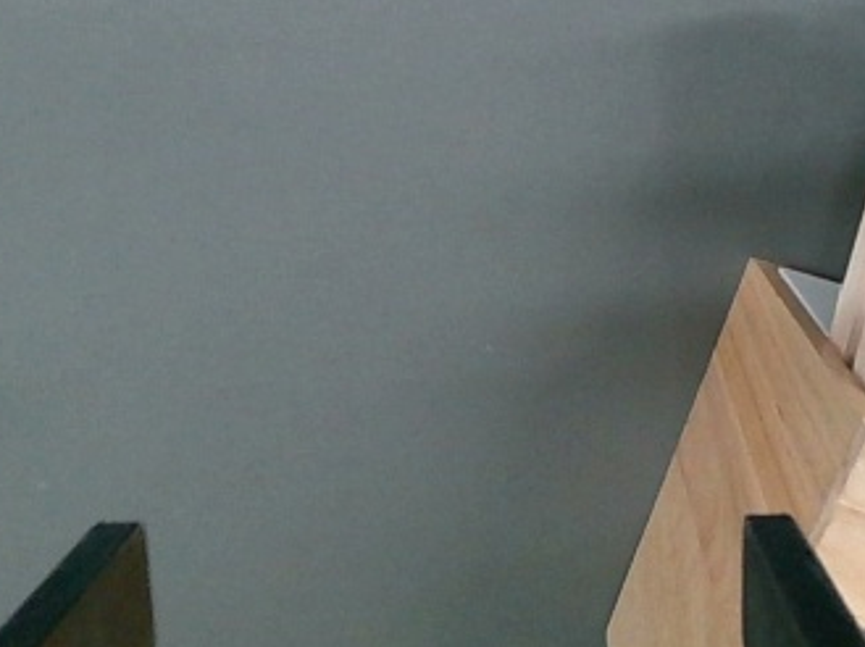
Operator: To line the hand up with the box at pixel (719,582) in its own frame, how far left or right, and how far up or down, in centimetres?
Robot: 10 cm to the right, 14 cm down
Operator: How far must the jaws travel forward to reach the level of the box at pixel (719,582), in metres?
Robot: 0.29 m
